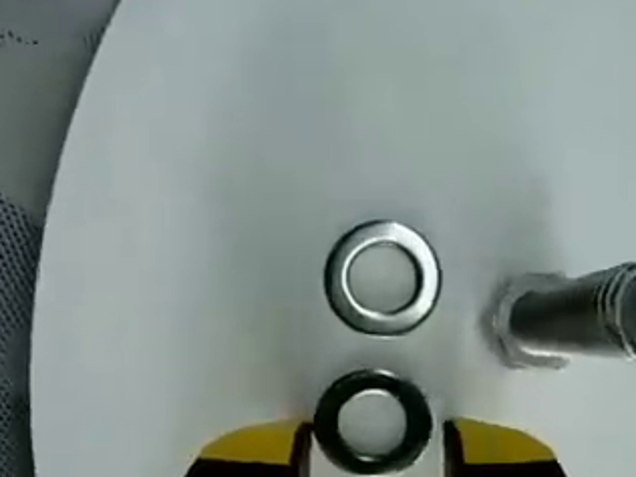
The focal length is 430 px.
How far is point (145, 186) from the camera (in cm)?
14.4
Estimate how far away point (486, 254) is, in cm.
13.4
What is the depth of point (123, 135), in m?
0.150
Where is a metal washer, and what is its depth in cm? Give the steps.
Position in the image: (365, 319)
Opposite edges: (325, 278), (439, 278)
Apparent span = 439 − 325 = 114 px
Physical span ≈ 3.6 cm
Distance from the camera = focal length × physical span ÷ apparent span = 430 × 3.6 ÷ 114 = 13.6 cm
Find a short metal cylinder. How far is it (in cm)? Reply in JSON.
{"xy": [620, 308], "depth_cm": 6.4}
